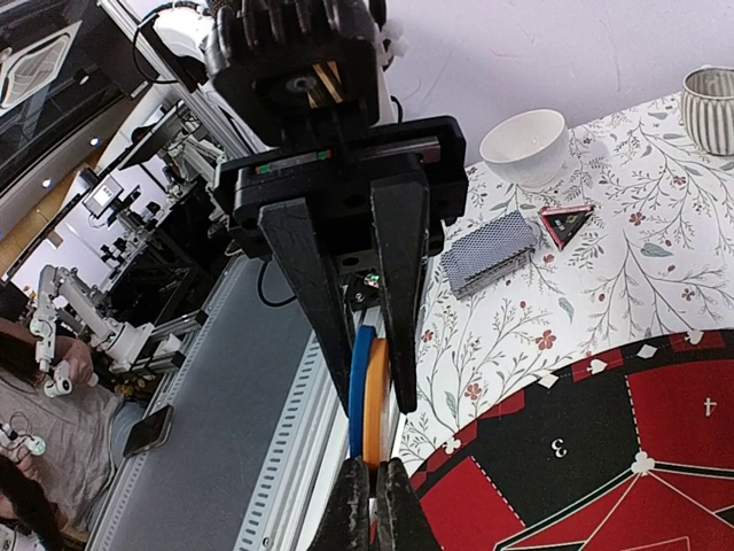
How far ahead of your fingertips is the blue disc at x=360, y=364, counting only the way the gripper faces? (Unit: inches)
0.9 inches
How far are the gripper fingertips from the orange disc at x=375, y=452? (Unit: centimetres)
0.9 centimetres
